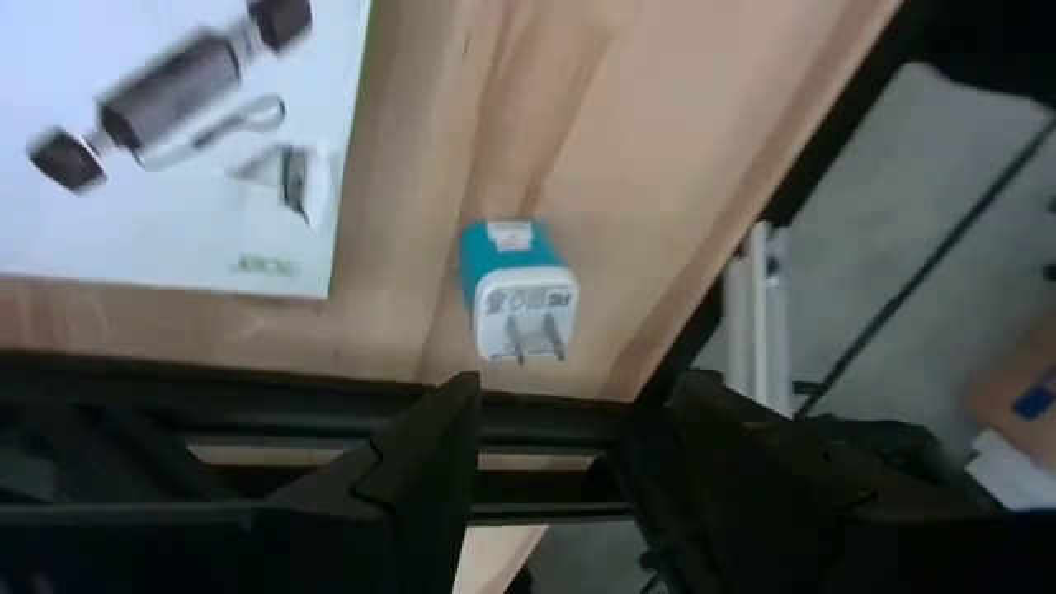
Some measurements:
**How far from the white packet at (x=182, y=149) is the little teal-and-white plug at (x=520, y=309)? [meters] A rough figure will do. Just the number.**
0.10

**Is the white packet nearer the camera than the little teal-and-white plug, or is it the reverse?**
white packet

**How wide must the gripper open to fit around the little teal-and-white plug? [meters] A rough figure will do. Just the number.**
0.04

